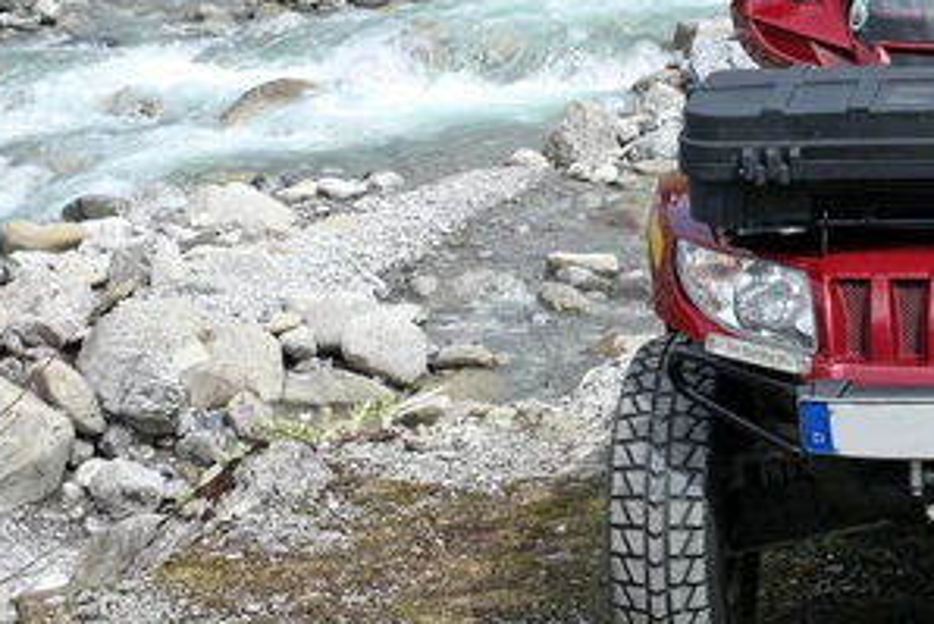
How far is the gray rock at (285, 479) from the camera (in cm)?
786.3
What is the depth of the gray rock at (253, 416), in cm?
1066.8
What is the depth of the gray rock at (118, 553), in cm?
793.4
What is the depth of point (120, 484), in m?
10.062
